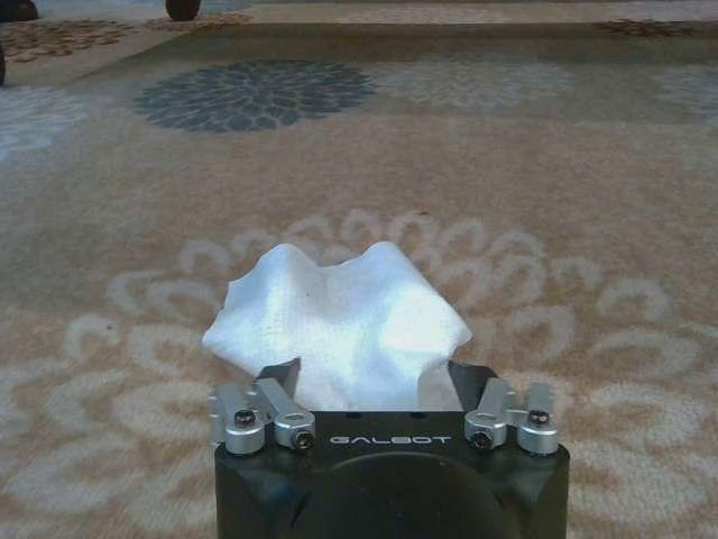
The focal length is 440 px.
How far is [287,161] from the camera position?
47.8cm

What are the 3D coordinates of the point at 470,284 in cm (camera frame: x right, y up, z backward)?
(8.2, -0.8, -30.6)

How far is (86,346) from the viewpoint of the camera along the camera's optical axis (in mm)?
272

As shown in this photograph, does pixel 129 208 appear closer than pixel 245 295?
No

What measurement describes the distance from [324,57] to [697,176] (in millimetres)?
666

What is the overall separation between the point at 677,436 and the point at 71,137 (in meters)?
0.675

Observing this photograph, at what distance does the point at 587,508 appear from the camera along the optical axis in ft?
0.616

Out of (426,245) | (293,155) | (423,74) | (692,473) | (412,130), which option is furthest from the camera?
(423,74)

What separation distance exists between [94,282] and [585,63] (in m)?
0.823

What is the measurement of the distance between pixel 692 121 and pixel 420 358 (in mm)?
538

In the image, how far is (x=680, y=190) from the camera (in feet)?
1.317

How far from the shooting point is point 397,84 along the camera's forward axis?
691 millimetres

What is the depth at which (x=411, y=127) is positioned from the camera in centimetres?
54.4

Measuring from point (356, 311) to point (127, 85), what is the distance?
70.8cm

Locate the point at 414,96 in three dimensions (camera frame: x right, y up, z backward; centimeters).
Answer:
(9.0, 25.8, -64.2)

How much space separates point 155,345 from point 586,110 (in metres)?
0.585

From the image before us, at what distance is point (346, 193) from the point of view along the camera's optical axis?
1.362 feet

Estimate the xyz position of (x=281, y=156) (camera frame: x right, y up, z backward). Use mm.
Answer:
(-80, 129, -489)

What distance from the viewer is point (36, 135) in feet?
1.876

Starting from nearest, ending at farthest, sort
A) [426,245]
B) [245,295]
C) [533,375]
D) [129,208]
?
[533,375]
[245,295]
[426,245]
[129,208]

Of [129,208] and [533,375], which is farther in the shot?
[129,208]

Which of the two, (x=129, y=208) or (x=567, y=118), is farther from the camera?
(x=567, y=118)

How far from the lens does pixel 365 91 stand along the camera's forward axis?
670 millimetres
